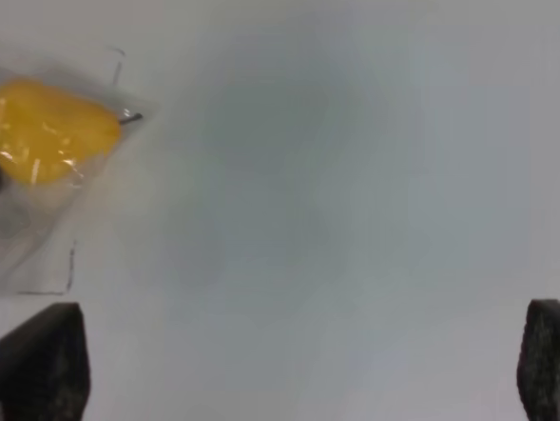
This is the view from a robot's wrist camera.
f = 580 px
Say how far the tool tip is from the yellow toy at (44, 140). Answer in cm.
35.8 cm
